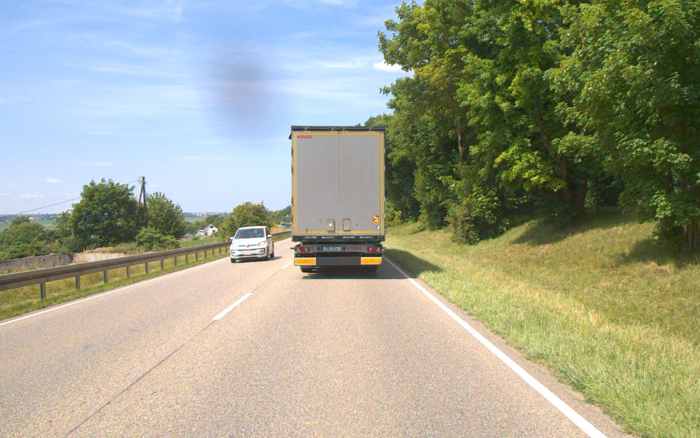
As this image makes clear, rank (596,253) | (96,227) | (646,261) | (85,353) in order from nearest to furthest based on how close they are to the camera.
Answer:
(85,353) < (646,261) < (596,253) < (96,227)

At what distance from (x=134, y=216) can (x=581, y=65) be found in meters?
63.4

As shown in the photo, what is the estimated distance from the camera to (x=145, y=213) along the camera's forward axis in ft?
243

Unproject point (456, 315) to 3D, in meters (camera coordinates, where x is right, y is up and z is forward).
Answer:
(1.79, -1.53, 10.85)

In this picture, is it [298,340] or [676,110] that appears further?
[676,110]

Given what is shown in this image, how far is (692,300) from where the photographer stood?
39.5 feet

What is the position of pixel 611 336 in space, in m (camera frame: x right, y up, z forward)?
(3.47, -1.48, 8.56)

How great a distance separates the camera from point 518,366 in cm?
699

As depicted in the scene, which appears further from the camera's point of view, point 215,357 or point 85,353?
point 85,353

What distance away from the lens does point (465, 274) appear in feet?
59.4

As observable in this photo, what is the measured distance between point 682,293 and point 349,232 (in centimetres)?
790

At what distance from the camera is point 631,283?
1526cm

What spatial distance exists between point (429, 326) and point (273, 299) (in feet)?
14.6

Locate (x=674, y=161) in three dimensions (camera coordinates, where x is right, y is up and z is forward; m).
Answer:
(7.55, 1.27, 14.99)

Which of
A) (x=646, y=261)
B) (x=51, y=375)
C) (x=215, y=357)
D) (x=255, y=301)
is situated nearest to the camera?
(x=51, y=375)

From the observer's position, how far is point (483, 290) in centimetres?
1369

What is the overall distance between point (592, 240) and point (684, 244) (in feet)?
22.3

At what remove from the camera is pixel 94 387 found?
613 centimetres

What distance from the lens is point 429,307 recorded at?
467 inches

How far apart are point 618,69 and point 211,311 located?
11133mm

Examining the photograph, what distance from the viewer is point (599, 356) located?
6906 mm

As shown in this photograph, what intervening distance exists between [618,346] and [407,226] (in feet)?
200

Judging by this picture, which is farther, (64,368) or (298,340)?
(298,340)
